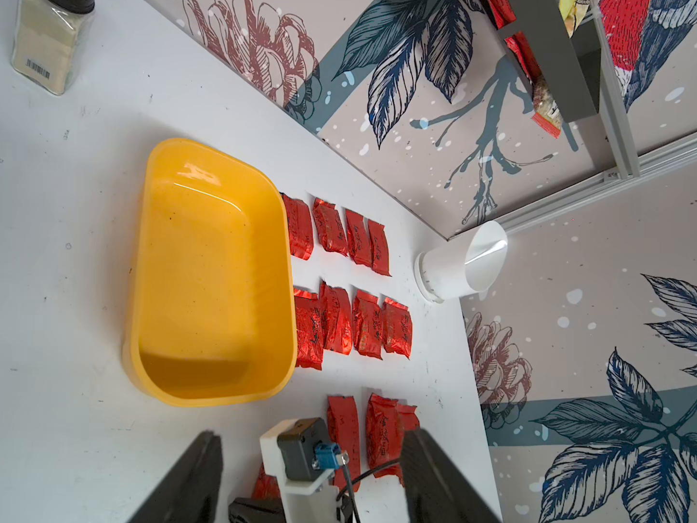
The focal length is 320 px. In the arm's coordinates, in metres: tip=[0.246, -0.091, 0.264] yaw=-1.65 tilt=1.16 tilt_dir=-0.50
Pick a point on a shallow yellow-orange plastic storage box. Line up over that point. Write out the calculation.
Shallow yellow-orange plastic storage box: pixel (209, 340)
Going straight down, the gripper lands at: (92, 450)
Error right in the image ≈ 0.079 m
Error up in the image ≈ 0.098 m
Image right, in the arm's axes = (cos(yaw), sin(yaw)) = (cos(-1.65), sin(-1.65)) = (-0.079, -0.997)
Image up, in the arm's axes = (-sin(yaw), cos(yaw)) = (0.997, -0.079)
Move = error right × image right + error up × image up = 0.079 × (-0.079, -0.997) + 0.098 × (0.997, -0.079) = (0.091, -0.087) m
New position = tip + move = (0.246, -0.091) + (0.091, -0.087) = (0.337, -0.178) m
Distance to move = √(0.091² + (-0.087)²) = 0.126 m
Lined up already (within 0.02 m)? 0.126 ≥ 0.02, so no
